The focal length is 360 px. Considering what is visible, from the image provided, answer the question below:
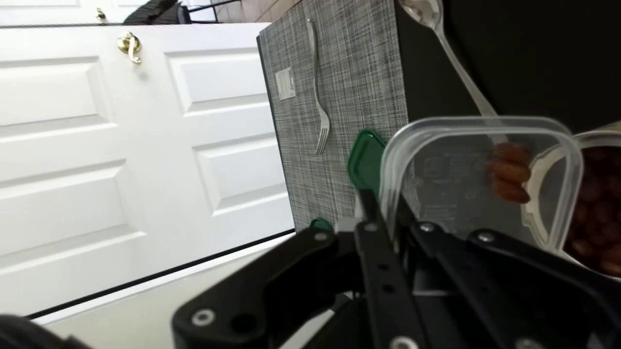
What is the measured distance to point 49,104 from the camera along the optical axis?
95.5 centimetres

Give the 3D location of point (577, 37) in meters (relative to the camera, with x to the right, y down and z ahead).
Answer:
(0.168, -0.088, 0.226)

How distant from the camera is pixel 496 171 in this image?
0.193 m

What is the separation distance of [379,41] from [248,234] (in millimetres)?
837

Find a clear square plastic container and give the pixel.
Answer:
[451, 189]

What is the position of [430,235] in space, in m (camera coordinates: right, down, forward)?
(0.040, 0.021, 0.122)

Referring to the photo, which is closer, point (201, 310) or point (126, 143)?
point (201, 310)

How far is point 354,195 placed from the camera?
48.5 centimetres

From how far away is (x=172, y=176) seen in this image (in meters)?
1.049

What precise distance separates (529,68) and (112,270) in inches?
38.99

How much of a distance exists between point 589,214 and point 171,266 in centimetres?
97.5

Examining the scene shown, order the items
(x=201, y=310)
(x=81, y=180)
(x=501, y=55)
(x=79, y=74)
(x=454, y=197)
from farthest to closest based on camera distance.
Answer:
(x=79, y=74) > (x=81, y=180) > (x=501, y=55) > (x=454, y=197) > (x=201, y=310)

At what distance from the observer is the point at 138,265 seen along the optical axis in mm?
942

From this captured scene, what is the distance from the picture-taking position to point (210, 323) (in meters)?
0.083

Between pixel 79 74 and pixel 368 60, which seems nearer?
pixel 368 60

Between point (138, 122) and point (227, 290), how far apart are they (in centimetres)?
108.8

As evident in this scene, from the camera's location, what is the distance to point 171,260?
98.2cm

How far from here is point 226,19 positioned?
2.929m
